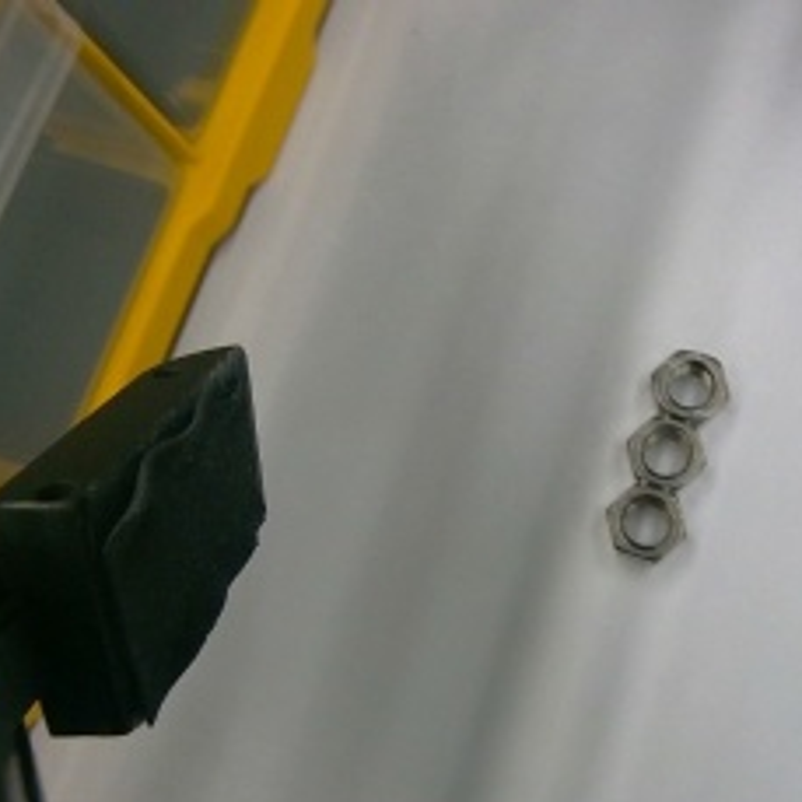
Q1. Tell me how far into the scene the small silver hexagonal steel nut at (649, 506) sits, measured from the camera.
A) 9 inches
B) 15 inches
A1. A)

